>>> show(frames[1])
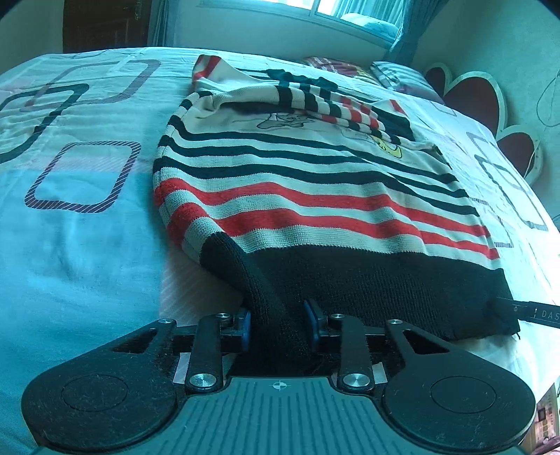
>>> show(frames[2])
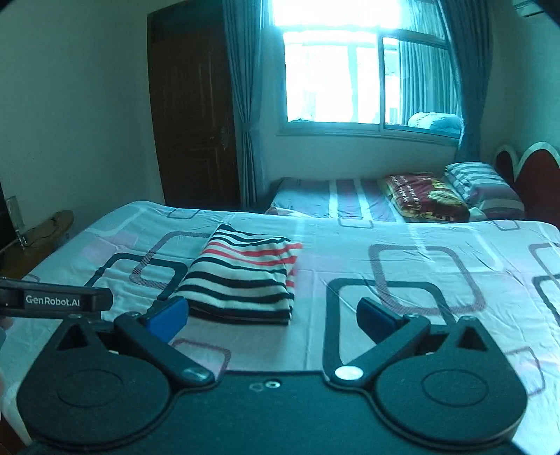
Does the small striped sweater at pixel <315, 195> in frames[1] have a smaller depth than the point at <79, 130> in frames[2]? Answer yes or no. Yes.
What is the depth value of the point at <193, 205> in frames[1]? 17.5 cm.
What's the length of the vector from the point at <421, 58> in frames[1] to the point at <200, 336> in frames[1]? 266.8 cm.
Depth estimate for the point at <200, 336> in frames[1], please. 8.4 cm.
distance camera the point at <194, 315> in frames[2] 47.1 cm.
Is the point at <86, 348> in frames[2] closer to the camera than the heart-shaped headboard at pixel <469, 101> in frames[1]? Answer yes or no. Yes.
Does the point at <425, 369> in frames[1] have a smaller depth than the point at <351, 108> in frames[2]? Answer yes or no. Yes.
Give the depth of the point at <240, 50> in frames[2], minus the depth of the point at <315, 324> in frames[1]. 154.6 cm.
